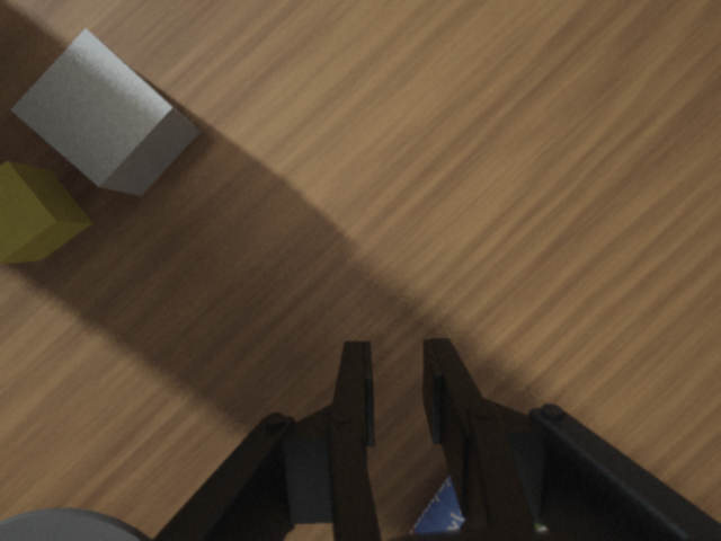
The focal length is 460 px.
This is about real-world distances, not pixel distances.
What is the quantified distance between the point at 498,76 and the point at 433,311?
3.83 inches

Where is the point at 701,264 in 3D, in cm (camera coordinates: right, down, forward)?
(14.6, -0.3, 19.5)

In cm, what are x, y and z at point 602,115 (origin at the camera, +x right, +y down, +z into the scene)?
(9.9, -6.3, 18.6)

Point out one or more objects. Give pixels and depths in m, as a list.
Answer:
- cube (35, 213): 0.148 m
- block (105, 117): 0.138 m

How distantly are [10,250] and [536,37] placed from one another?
0.674 ft

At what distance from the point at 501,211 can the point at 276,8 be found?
0.117 m

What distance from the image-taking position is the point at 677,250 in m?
0.194

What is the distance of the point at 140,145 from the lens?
0.142 meters

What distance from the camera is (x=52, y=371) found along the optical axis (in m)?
0.175

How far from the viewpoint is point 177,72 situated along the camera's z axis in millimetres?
170

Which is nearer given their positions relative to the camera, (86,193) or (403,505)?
(86,193)

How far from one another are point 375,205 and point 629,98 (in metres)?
0.113

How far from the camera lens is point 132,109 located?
13.9cm

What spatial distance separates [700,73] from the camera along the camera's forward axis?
18.8cm

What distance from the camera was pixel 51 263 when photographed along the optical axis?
0.172m

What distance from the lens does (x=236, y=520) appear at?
0.083m
